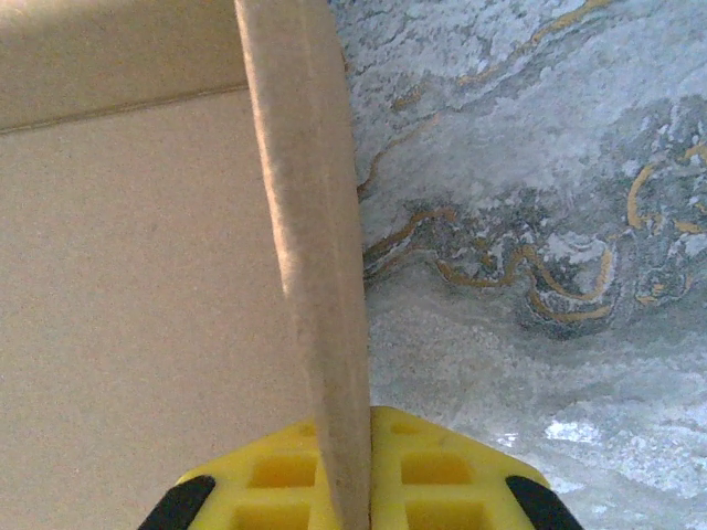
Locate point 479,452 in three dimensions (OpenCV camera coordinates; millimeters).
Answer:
(21, 31, 70)

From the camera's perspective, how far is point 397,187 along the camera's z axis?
103 millimetres

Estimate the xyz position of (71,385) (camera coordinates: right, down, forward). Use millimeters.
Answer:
(-81, 34, 122)

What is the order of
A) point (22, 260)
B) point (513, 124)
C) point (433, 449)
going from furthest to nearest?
point (22, 260) → point (513, 124) → point (433, 449)

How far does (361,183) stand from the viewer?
10.5cm

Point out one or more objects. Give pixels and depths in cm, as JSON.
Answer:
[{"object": "box floor", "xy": [133, 309], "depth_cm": 11.3}]

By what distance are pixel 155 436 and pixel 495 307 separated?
9.7 centimetres

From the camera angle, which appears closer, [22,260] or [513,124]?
[513,124]

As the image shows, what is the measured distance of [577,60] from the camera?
8.8cm

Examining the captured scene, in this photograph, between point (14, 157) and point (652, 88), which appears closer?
point (652, 88)

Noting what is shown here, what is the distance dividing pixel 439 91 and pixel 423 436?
7.3 centimetres

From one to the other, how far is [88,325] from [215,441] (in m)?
0.047

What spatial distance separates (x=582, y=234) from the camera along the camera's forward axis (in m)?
0.094

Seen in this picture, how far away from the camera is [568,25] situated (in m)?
0.087

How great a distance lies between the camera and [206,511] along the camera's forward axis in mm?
56

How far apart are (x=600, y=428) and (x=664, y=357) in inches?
0.87

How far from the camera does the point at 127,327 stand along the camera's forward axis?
0.114m

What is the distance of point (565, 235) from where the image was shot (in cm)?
9.5
